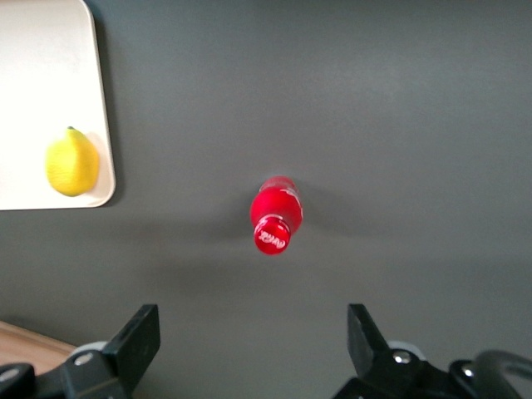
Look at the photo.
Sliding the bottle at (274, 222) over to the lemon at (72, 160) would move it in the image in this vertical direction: up.
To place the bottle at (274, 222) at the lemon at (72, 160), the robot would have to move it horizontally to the left in the image.
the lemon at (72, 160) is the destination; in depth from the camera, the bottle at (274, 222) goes farther
